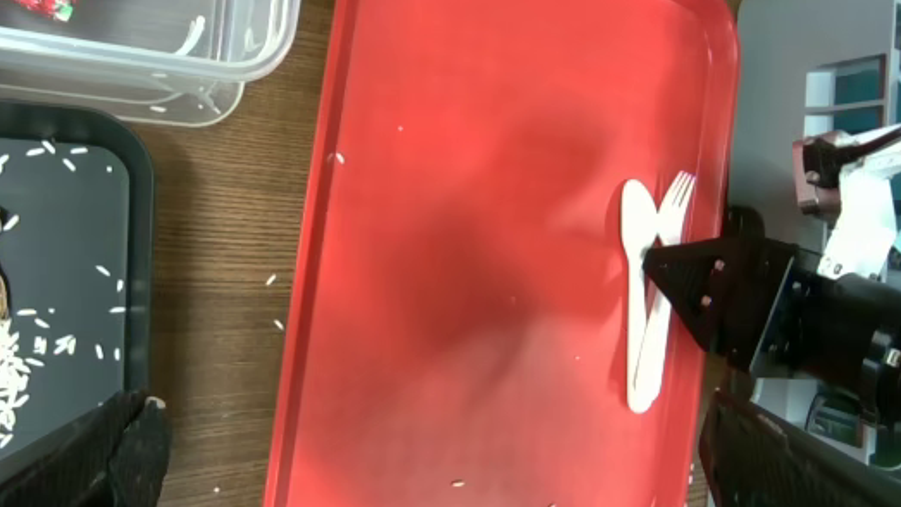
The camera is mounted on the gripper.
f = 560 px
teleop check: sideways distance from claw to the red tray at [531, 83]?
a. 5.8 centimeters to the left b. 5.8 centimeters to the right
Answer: b. 5.8 centimeters to the right
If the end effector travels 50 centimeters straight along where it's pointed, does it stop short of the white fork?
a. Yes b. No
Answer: b. No
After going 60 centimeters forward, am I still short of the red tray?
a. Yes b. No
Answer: b. No
